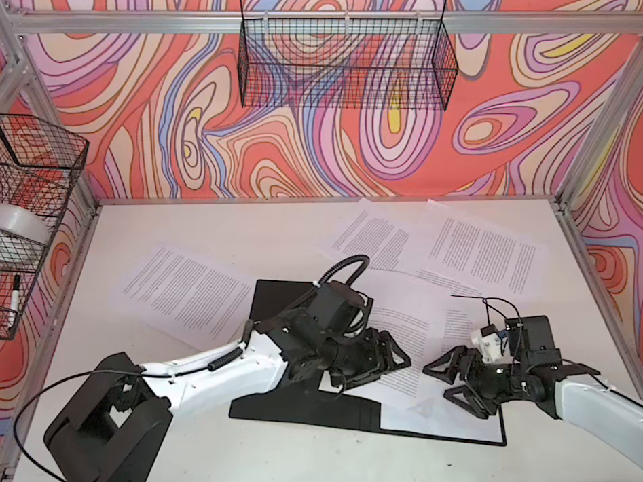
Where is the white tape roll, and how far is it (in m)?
(5, 235), 0.713 m
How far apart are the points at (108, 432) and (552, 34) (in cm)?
102.6
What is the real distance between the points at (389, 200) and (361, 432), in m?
0.60
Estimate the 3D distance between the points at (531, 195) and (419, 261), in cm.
40.2
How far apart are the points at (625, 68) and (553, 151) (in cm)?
23.0
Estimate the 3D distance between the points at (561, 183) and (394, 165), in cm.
43.6
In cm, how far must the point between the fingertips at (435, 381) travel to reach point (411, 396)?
5.1
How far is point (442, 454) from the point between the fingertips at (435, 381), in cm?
12.2
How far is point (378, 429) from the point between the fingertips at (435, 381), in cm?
13.3
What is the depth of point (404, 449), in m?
0.86
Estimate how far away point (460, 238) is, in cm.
116.9
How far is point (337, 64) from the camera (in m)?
1.01
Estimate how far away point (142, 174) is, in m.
1.21
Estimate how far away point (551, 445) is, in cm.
85.9
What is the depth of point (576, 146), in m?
1.18
